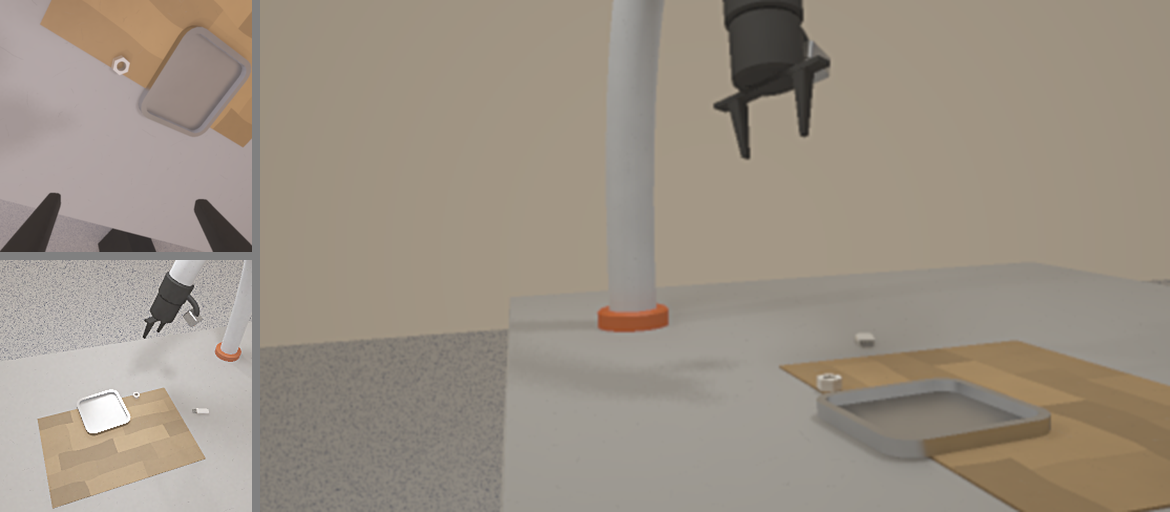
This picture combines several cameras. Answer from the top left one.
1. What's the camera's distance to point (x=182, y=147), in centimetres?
40
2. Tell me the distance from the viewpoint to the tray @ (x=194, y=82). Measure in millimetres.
334
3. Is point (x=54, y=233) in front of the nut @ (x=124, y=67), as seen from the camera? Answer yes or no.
No
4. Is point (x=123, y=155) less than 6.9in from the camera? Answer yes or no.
No
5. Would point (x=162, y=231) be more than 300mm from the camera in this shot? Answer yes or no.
Yes
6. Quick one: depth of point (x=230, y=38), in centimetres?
32
